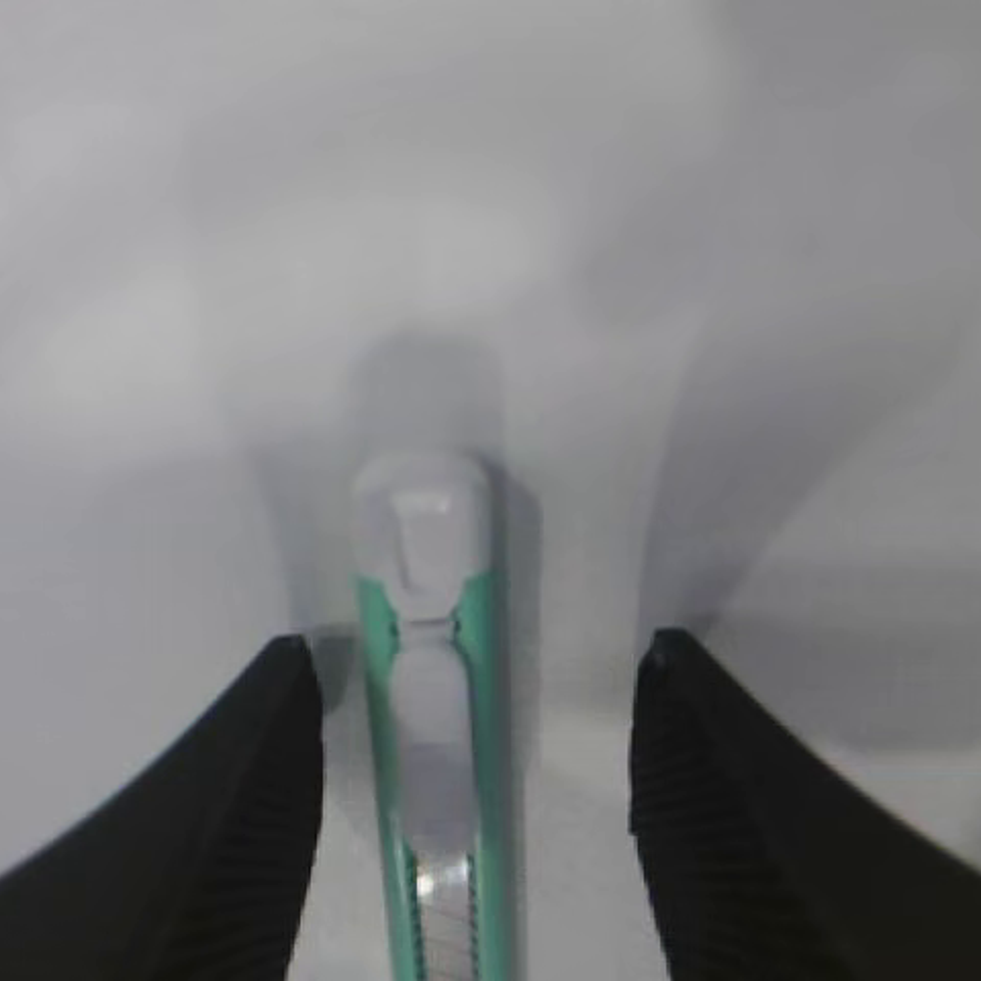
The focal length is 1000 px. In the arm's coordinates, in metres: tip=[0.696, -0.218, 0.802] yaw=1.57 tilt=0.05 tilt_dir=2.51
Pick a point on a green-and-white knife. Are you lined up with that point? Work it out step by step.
Green-and-white knife: pixel (432, 697)
Spot straight below the gripper: (472, 661)
Error right in the picture ≈ -0.005 m
Error up in the picture ≈ 0.001 m
Picture right, in the arm's axes = (cos(yaw), sin(yaw)) = (cos(1.57), sin(1.57)) = (0.001, 1.000)
Picture up, in the arm's axes = (-sin(yaw), cos(yaw)) = (-1.000, 0.001)
Move = error right × picture right + error up × picture up = -0.005 × (0.001, 1.000) + 0.001 × (-1.000, 0.001) = (-0.001, -0.005) m
Target = tip + move = (0.696, -0.218) + (-0.001, -0.005) = (0.695, -0.223) m
Distance to move = √((-0.001)² + (-0.005)²) = 0.005 m
Lined up (within 0.02 m)? 0.005 < 0.02, so yes
